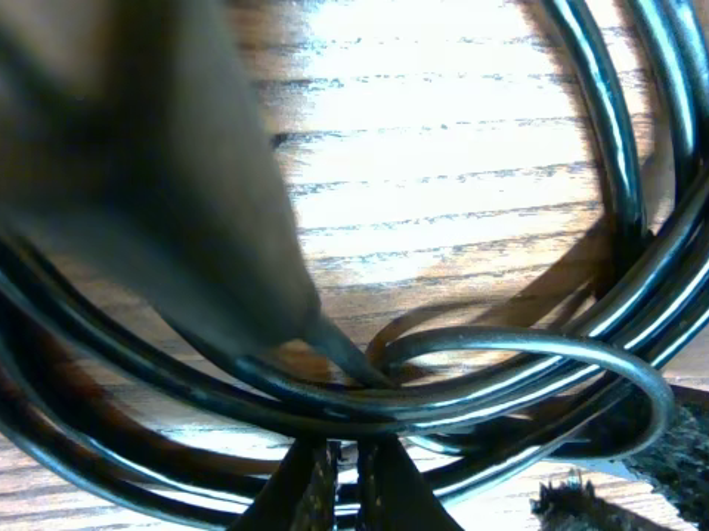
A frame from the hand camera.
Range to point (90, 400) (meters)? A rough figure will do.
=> 0.08
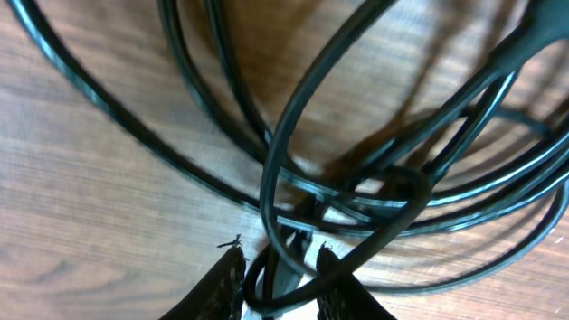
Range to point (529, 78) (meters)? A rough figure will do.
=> 0.09
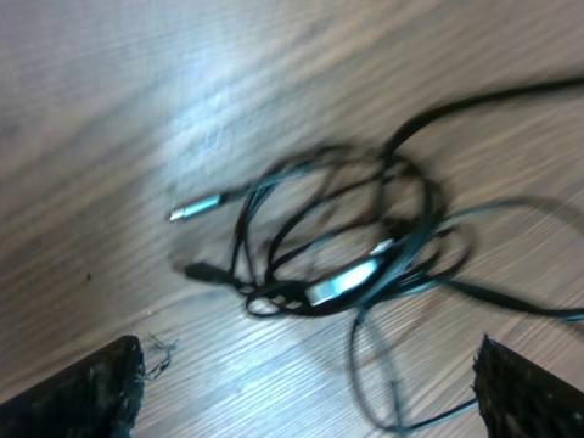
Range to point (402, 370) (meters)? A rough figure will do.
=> 0.31
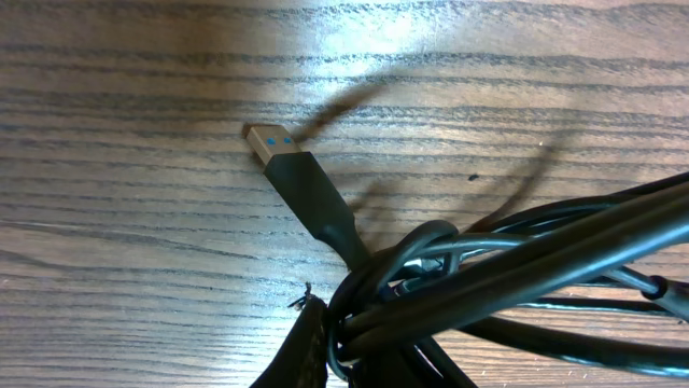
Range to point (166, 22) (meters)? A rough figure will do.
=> 0.09
